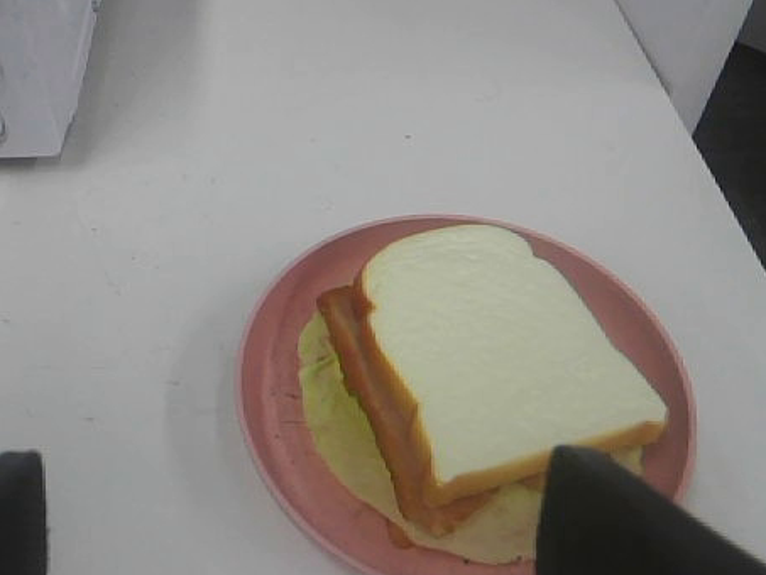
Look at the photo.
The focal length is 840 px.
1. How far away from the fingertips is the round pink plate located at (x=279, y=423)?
about 281 millimeters
